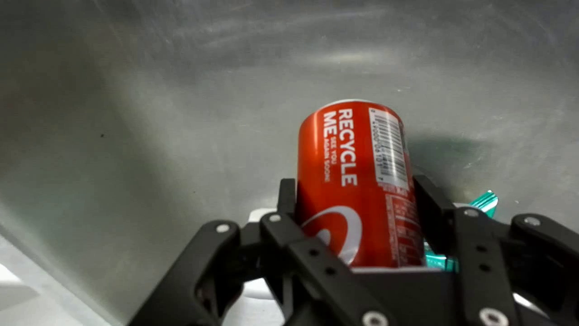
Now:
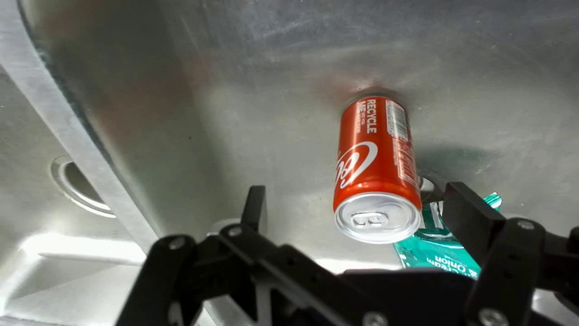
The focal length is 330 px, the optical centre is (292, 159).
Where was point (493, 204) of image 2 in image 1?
[488, 205]
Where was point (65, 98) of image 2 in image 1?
out of view
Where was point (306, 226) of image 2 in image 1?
hidden
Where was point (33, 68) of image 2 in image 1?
out of view
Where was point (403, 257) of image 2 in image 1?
hidden
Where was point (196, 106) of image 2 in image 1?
[111, 93]
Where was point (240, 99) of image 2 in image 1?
[174, 85]
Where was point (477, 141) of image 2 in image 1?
[468, 129]
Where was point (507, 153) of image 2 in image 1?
[502, 143]
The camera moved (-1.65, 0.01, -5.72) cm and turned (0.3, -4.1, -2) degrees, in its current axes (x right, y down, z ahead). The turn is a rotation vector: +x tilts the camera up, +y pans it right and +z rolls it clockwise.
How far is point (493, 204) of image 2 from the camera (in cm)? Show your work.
Match in image 1: (488, 205)
Lens distortion: small
With the camera's turn undone = (488, 205) rotated by (-0.3, 4.1, 2) degrees = (520, 217)
Disparity in x = 520 − 493 = 27 px
Pixels from centre = 520 − 292 = 228 px
Depth = (focal length × move right − pixels from centre × move ahead) / disparity = (330 × (-1.65) − 228 × (-5.72)) / 27 = (-544.5 − (-1304.16)) / 27 = 759.66 / 27 = 28.1 cm
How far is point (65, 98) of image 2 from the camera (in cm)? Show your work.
Match in image 1: out of view, so can't triangulate
Depth ≈ 15.4 cm
